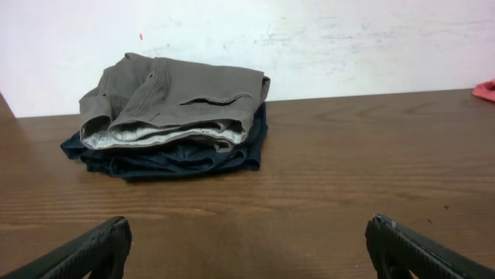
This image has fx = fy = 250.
Depth estimate for the black garment at (x=182, y=158), please. In inches, please. Leave out the unit.
13.8
gripper to the grey garment at (x=162, y=100): go left or go right?
left
How far forward along the gripper's pointing direction does the grey garment at (x=162, y=100) sit relative to the gripper's fingertips, in inches? Leave out the unit.
13.2
